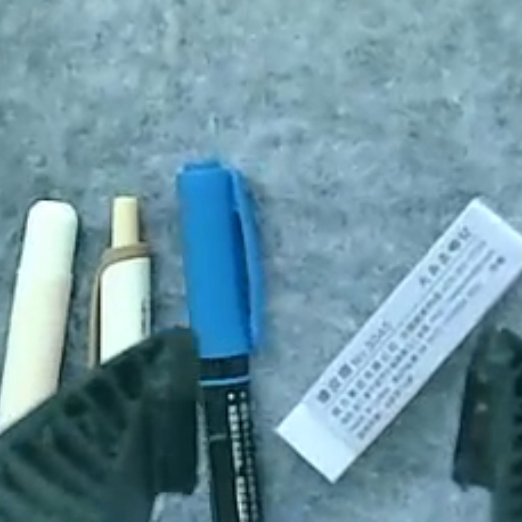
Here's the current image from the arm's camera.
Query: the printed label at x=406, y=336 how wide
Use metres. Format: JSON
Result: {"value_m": 0.015}
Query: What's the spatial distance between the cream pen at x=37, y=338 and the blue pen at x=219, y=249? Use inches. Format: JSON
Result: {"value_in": 1.8}
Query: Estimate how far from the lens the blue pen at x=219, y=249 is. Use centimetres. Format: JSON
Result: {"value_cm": 20.9}
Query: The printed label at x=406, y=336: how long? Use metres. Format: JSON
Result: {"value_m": 0.059}
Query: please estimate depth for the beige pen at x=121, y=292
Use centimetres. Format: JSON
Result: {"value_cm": 21.6}
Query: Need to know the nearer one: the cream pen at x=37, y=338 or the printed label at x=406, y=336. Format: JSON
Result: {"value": "printed label"}
